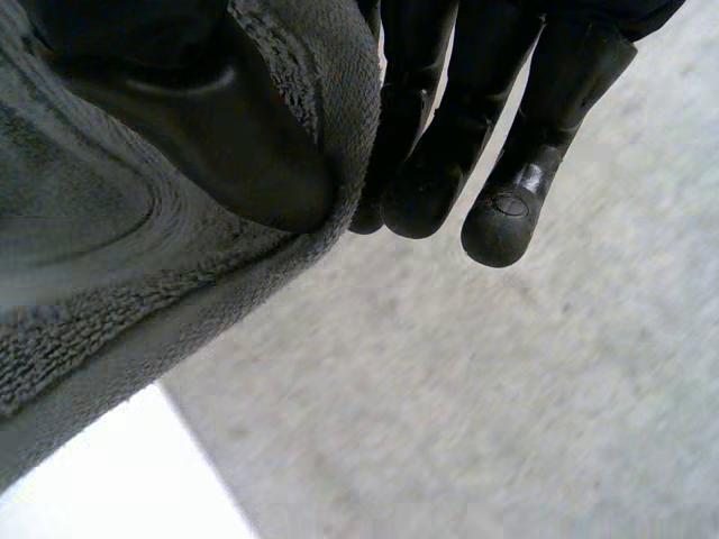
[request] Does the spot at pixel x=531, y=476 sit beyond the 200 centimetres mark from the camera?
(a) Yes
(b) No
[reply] (b) No
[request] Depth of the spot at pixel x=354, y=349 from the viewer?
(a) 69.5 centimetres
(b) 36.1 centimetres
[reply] (a) 69.5 centimetres
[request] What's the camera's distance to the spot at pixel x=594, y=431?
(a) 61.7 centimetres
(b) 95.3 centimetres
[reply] (a) 61.7 centimetres
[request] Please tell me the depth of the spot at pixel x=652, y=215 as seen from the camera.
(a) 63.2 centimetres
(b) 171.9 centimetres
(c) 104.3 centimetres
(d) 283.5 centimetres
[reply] (a) 63.2 centimetres
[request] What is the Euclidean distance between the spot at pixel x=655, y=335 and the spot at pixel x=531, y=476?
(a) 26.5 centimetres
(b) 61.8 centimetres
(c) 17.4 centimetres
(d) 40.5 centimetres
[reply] (a) 26.5 centimetres
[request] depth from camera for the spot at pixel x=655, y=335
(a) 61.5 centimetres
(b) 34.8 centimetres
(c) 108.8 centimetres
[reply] (a) 61.5 centimetres
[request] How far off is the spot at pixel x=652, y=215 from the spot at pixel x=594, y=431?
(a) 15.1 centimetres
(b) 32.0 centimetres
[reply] (b) 32.0 centimetres
